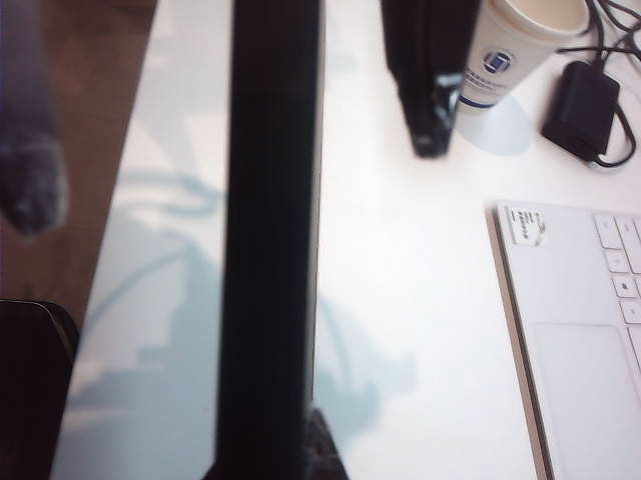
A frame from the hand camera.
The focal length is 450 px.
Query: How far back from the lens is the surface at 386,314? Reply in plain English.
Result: Maybe 280 mm.
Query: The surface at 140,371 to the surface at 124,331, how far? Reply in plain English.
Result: Somewhere around 23 mm.
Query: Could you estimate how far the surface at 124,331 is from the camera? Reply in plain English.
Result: 239 mm.
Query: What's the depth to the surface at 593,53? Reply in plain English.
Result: Looks like 452 mm.
